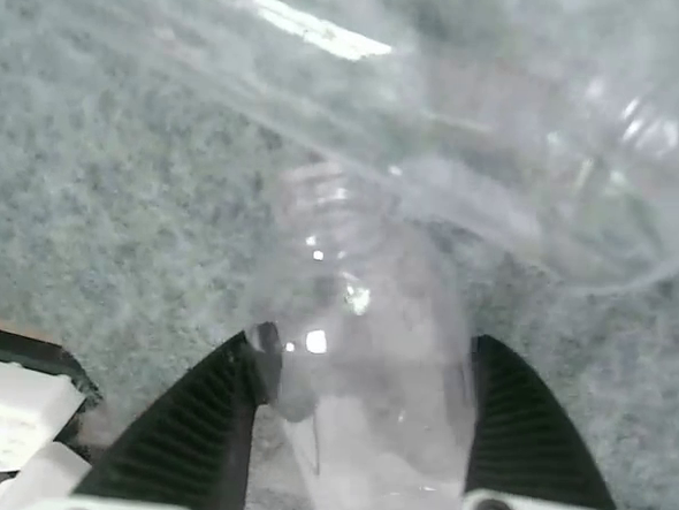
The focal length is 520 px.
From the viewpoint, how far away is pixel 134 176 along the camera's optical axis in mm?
120

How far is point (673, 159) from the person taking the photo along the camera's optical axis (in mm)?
107

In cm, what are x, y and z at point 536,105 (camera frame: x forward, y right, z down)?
(10.4, 3.9, -2.9)

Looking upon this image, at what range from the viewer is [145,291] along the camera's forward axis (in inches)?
5.41

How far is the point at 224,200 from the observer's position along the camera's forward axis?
0.121 meters

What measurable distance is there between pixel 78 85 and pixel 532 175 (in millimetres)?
99

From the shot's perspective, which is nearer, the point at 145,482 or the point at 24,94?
the point at 145,482

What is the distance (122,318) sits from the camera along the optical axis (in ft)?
0.472

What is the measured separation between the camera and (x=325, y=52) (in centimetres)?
10.3

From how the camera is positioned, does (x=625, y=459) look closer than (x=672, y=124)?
No

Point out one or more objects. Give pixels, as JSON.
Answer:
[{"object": "clear bottle", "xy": [364, 329]}]

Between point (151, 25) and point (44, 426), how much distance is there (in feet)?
0.397

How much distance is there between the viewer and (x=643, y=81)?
0.099 m

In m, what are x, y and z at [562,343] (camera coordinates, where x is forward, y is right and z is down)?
(0.131, 0.055, 0.022)

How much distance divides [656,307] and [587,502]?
61 mm

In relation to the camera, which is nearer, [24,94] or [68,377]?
[24,94]

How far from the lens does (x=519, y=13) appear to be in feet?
0.309

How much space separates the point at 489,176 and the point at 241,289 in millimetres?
67
